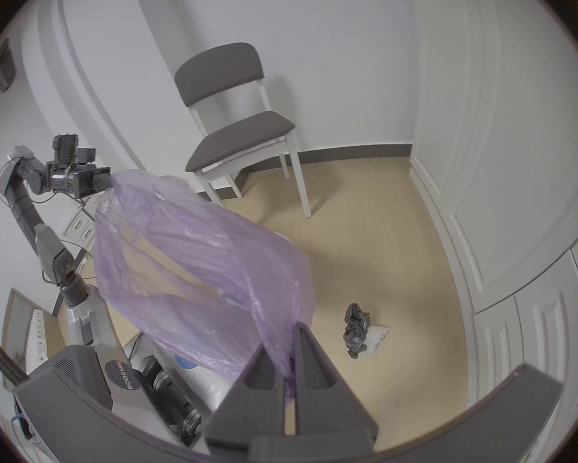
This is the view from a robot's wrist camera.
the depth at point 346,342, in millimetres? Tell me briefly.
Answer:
I'd say 389 millimeters.
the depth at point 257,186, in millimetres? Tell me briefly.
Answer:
I'd say 1098 millimeters.
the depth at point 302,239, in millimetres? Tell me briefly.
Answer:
I'd say 747 millimeters.
